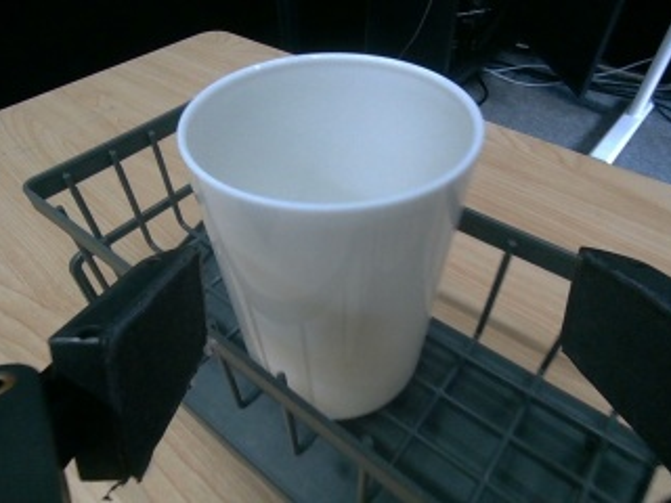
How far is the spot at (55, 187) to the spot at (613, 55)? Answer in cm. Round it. 215 cm.
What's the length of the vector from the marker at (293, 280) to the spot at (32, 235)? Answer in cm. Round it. Not in this picture.
